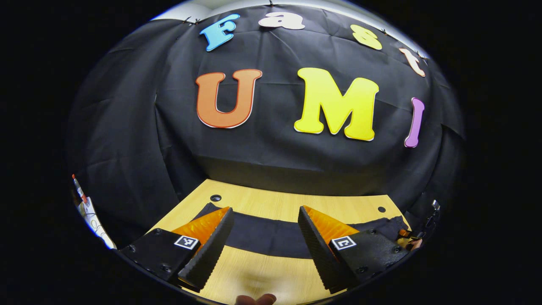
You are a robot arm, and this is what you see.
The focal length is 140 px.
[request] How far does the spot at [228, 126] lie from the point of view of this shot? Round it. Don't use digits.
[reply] fifty-four centimetres
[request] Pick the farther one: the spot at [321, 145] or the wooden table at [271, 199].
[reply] the wooden table at [271, 199]
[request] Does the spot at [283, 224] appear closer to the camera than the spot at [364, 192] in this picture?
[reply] yes
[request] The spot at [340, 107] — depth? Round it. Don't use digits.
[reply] forty-four centimetres
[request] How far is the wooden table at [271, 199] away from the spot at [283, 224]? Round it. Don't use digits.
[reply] eighteen centimetres
